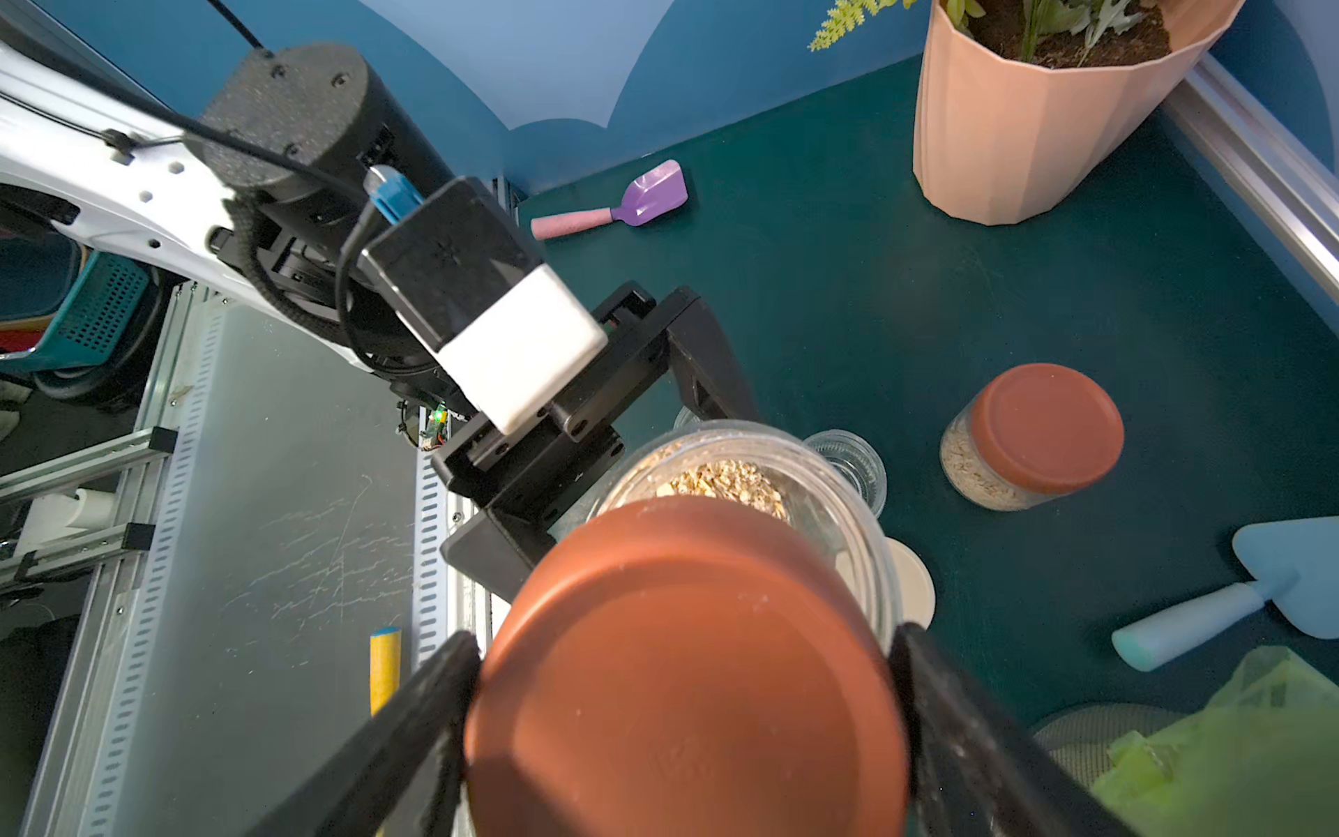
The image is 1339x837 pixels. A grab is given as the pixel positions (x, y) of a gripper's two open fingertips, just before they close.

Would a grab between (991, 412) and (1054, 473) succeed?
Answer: No

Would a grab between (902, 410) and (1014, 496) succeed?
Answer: No

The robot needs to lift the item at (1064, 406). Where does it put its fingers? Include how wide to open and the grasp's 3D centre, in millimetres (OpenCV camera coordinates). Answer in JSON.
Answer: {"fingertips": [[981, 386], [1084, 492]], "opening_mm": 90, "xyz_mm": [258, 31, 337]}

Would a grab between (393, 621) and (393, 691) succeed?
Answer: Yes

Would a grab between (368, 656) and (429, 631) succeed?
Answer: Yes

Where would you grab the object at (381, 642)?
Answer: [[379, 626], [411, 674]]

